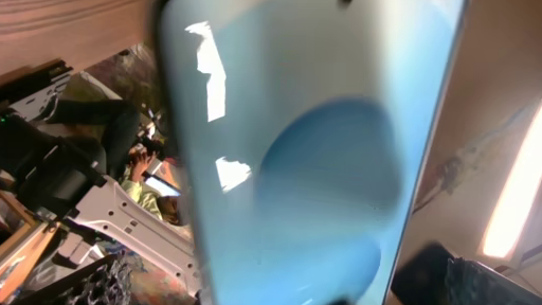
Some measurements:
The distance from the fingertips to the phone located at x=306, y=55 is 59 mm.
